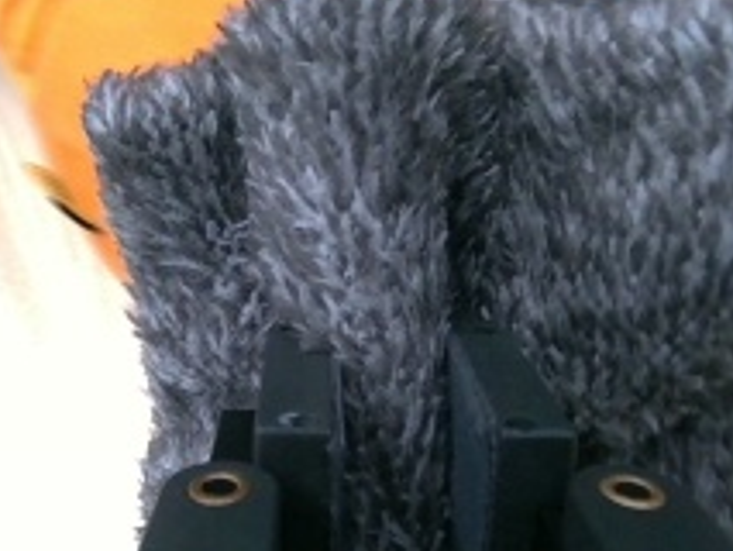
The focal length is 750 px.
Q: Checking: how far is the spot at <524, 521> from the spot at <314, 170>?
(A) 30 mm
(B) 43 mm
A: B
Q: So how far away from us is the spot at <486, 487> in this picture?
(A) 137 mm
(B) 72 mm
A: B
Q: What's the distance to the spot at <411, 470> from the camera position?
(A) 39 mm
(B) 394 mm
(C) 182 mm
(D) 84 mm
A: D
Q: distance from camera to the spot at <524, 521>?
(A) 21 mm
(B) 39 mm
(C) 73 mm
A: C
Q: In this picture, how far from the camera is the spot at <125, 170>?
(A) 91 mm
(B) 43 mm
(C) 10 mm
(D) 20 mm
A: A
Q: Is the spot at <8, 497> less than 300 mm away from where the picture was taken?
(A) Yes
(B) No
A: A
